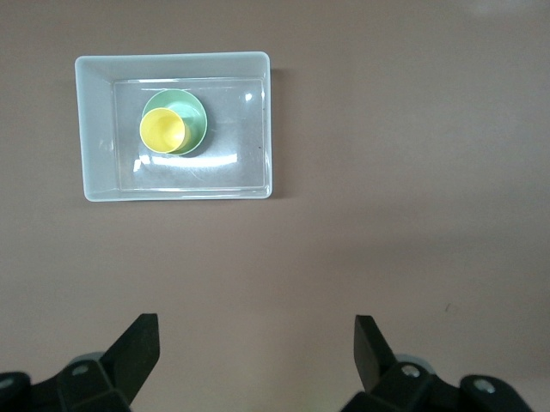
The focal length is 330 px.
Depth reading at the cup near (162, 130), in inches? A rough figure will do. Reply in plain English.
About 23 inches from the camera.
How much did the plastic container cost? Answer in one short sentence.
I can't tell its price from a photo.
How far apart are the bowl near (193, 114) and the cup near (162, 130) in real space, point to point, in inches? A rough figure will do. Reply in plain English.
Looks like 4 inches.
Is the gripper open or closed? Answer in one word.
Open
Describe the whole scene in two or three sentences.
A pale, rectangular plastic container sits on a plain brownish surface, with a small yellow cup and a light green bowl-like piece inside it. Two black gripper fingers reach in from the bottom corners of the view. The rest of the surface is empty.
How much distance separates the camera from the bowl near (193, 114), in inches? A rough figure will do. Reply in plain English.
25 inches or so.
